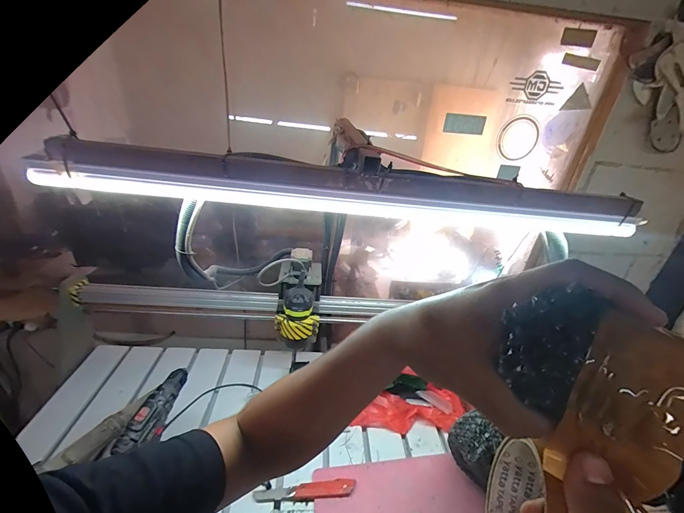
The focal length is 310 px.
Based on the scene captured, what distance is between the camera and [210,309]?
95.5 cm

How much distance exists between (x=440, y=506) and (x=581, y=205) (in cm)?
67.2

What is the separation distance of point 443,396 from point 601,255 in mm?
820

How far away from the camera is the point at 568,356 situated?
0.15 meters

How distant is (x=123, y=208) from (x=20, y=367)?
67.8cm

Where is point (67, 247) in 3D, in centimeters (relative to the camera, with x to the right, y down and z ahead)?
(-126.1, -4.4, 143.4)

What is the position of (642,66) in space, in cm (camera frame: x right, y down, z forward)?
(82.7, -52.2, 85.7)

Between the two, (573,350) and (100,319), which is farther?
(100,319)

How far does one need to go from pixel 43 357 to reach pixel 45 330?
0.463ft

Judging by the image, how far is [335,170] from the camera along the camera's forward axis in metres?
0.44

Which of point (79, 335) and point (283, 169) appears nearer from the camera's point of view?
point (283, 169)

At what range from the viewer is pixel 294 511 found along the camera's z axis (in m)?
0.65

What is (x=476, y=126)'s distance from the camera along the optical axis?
95.7 centimetres

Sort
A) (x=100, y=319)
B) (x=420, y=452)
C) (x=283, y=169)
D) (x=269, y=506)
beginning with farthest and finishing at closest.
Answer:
(x=100, y=319), (x=420, y=452), (x=269, y=506), (x=283, y=169)

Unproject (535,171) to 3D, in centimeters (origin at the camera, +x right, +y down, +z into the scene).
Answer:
(63.7, -28.1, 102.8)

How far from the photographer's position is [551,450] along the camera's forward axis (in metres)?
0.18

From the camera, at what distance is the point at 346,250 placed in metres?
1.58

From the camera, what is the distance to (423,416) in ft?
2.78

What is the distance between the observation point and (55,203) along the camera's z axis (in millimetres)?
1413

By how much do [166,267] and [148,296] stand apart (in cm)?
51.9

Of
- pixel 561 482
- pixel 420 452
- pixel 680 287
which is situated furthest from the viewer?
pixel 680 287

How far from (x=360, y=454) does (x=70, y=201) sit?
149.5 centimetres

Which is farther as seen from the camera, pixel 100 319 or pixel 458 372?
pixel 100 319
